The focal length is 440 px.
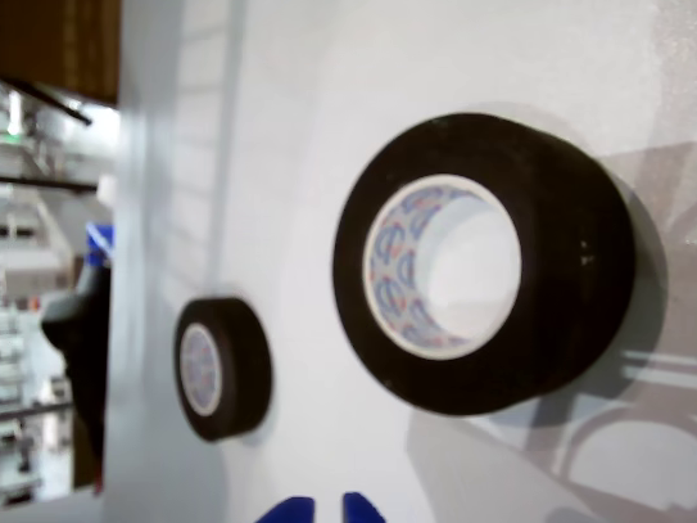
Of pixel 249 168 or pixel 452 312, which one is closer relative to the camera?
pixel 452 312

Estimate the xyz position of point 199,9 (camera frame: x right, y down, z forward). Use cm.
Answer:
(-6.9, -11.6, 20.6)

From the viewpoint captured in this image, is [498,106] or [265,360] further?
[265,360]

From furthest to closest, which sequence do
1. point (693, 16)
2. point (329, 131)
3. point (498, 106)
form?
point (329, 131) → point (498, 106) → point (693, 16)

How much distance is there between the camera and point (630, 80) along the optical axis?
0.079m

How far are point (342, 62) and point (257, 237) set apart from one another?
0.260ft

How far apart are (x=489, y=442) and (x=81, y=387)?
53.3 centimetres

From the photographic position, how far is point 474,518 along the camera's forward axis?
4.37 inches

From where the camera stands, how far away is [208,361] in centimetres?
19.0

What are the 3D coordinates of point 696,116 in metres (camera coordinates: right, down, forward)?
(0.054, -0.022, 0.072)

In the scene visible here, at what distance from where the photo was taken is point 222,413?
184mm

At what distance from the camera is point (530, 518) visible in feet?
0.326

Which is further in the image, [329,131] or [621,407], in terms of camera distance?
[329,131]

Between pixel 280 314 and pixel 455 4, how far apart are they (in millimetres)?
119

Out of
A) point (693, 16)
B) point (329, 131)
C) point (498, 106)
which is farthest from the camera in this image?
point (329, 131)

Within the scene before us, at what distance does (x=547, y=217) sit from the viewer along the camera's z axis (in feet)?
0.254

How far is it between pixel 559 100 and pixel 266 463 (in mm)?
177

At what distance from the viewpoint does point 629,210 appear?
0.080 meters

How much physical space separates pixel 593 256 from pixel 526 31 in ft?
0.156

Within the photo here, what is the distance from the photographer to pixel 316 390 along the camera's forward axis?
0.161 meters

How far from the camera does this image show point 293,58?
153mm

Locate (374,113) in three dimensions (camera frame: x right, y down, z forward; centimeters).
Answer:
(0.7, -4.1, 12.6)

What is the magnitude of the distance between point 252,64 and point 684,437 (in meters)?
0.172
